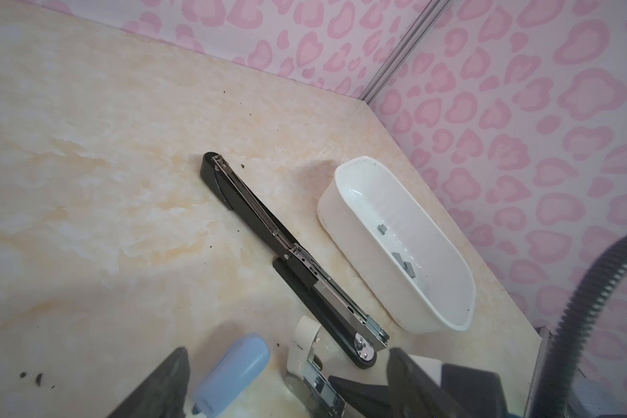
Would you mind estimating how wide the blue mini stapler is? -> About 1.0 inches, judging by the image.
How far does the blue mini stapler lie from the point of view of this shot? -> Depth: 6.9 inches.
